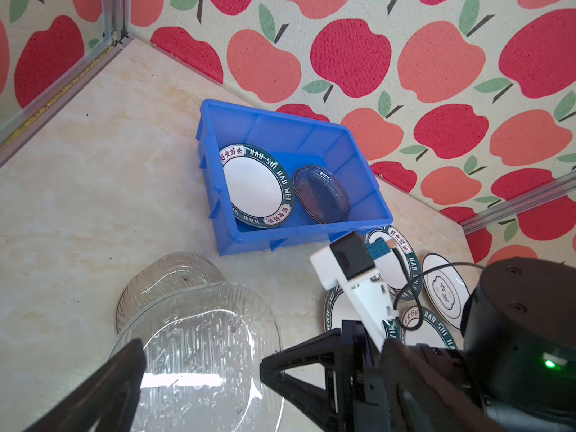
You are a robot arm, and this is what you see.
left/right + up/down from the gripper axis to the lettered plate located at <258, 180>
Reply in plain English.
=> Go 6mm to the left and 80mm down.
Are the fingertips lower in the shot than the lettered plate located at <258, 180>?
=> Yes.
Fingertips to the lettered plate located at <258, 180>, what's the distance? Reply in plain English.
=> It measures 412mm.
